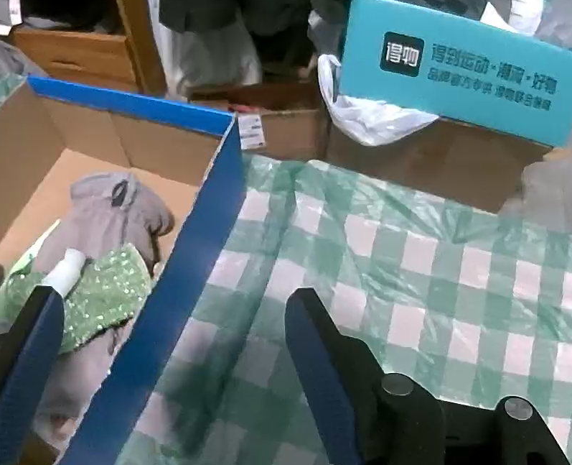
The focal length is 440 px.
The spot at (100, 272) sits 295 mm from the camera.
Looking through the camera, the spot at (144, 92) is about 911 mm away.
The camera sees the spot at (291, 131) at a depth of 787 mm.
